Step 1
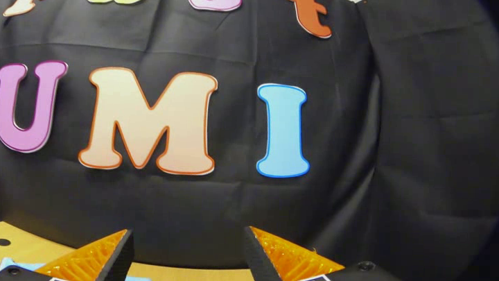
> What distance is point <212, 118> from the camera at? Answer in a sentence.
Point <212, 118> lies at roughly 23.1 in from the camera.
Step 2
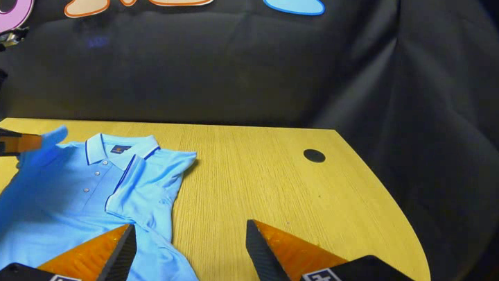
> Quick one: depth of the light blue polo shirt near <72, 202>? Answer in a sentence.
The light blue polo shirt near <72, 202> is at a depth of 10.0 in.
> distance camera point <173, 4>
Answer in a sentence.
Point <173, 4> sits 15.1 in from the camera.
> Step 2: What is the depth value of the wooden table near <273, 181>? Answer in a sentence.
The camera depth at the wooden table near <273, 181> is 16.1 in.
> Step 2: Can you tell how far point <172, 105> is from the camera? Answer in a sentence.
The camera sees point <172, 105> at a depth of 20.8 in.
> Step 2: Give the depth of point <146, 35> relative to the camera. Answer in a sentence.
From the lens, point <146, 35> is about 16.0 in away.
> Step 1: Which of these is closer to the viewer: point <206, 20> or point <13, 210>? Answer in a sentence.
Weighing point <206, 20> against point <13, 210> for camera distance, the nearer is point <13, 210>.
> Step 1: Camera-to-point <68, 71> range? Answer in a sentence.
Relative to the camera, point <68, 71> sits at a depth of 17.2 in.
